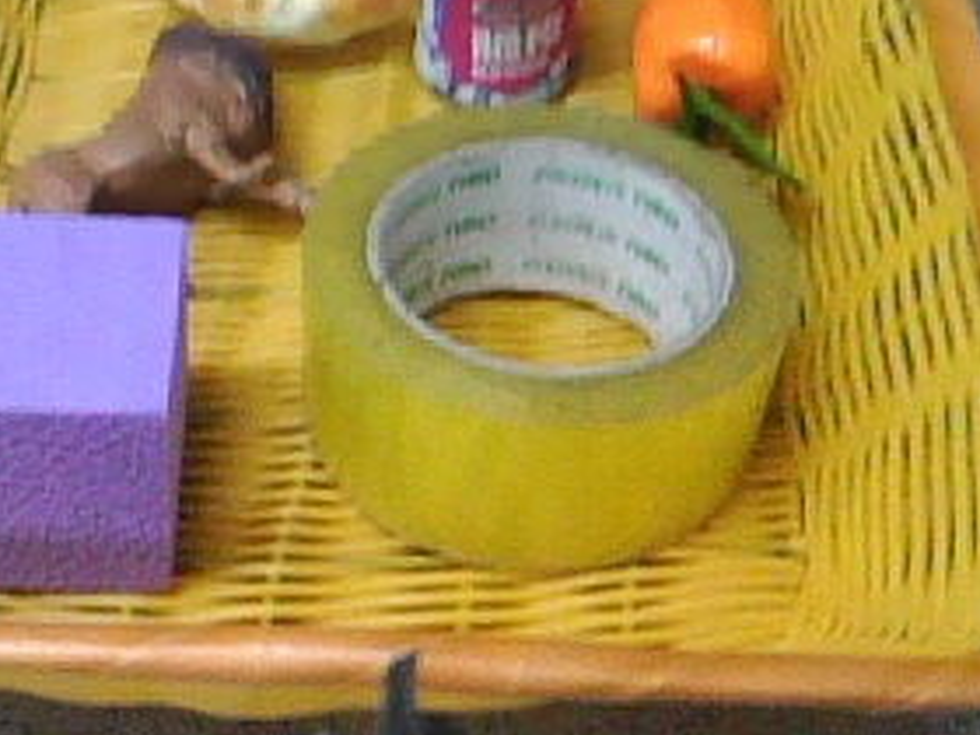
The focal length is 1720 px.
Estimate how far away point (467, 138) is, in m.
0.412
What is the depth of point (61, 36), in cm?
52.2
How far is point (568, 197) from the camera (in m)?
0.420
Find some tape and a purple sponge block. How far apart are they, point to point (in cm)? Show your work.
Tape: at (502, 463), depth ≈ 35.6 cm
Purple sponge block: at (26, 379), depth ≈ 33.6 cm
Gap in the image plane ≈ 9.6 cm
Depth gap = 35.6 − 33.6 = 2.0 cm
Distance = √(gap in the image plane² + depth gap²) = √(9.6² + 2.0²) = 9.8 cm
